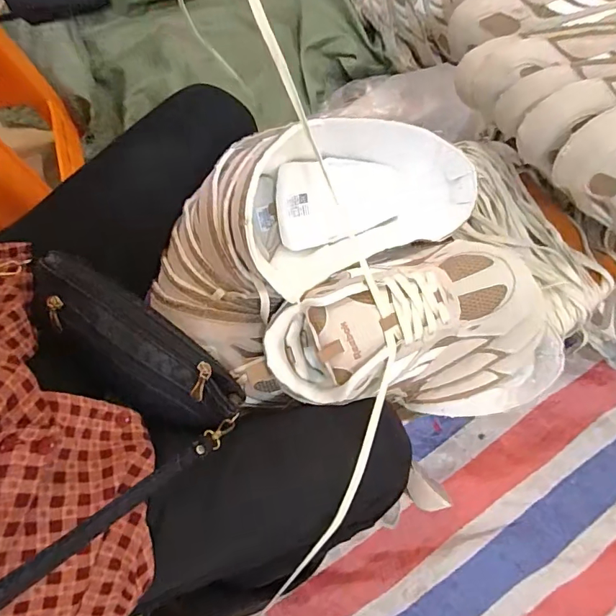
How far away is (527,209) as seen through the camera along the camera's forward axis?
55.0cm

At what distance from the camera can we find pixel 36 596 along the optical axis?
31.9 cm

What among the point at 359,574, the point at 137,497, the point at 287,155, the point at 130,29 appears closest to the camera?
the point at 137,497

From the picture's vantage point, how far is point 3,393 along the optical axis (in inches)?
11.47

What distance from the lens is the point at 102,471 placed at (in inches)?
14.57

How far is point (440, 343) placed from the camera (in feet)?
1.37

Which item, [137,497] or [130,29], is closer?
[137,497]

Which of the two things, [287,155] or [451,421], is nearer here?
[287,155]

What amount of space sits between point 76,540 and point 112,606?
143 millimetres

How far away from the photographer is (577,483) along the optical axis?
774 mm

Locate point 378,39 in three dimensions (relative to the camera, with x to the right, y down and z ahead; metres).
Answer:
(0.155, -0.588, 0.991)

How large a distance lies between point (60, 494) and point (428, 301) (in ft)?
1.10

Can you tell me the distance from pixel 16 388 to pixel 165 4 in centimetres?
103.2

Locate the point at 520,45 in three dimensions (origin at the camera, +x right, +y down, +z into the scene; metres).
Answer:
(0.237, -0.292, 0.504)

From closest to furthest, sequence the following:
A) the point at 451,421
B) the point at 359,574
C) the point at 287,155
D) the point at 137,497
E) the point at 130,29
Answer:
the point at 137,497 → the point at 287,155 → the point at 359,574 → the point at 451,421 → the point at 130,29

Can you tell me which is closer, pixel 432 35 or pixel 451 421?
pixel 451 421

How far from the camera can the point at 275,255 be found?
46.3cm

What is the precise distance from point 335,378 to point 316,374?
5.6 centimetres

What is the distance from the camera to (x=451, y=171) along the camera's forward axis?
45.4 cm

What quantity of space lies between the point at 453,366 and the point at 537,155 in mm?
242

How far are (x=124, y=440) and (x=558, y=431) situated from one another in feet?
2.39

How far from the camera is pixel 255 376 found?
18.63 inches

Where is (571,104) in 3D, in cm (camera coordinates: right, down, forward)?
(25.6, -19.8, 44.0)
